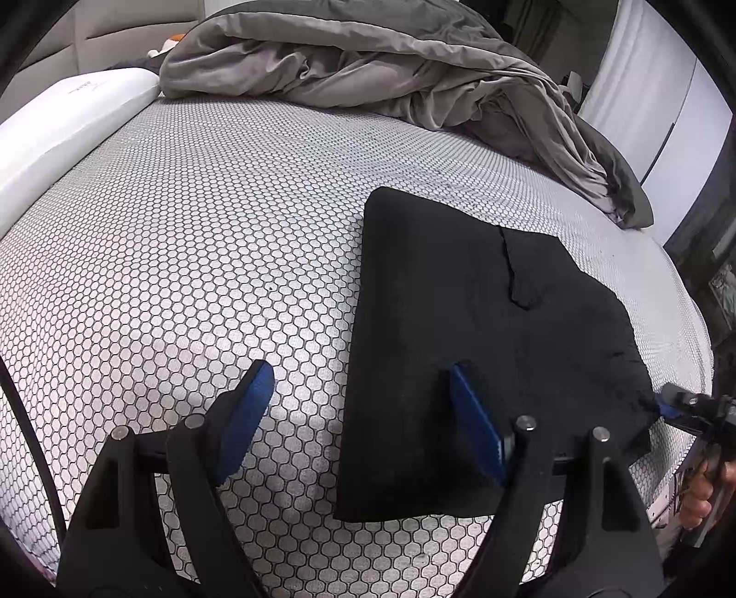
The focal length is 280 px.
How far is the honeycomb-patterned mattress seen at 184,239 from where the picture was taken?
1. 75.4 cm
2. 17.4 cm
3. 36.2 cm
2
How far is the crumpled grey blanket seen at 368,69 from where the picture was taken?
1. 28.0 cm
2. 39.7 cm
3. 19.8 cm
2
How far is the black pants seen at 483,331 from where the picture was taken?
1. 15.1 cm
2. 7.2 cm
1
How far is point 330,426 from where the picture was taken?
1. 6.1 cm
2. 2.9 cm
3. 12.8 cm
3
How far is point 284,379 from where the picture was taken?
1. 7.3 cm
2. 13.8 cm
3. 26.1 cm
2
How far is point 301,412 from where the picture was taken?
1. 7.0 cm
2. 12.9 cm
2
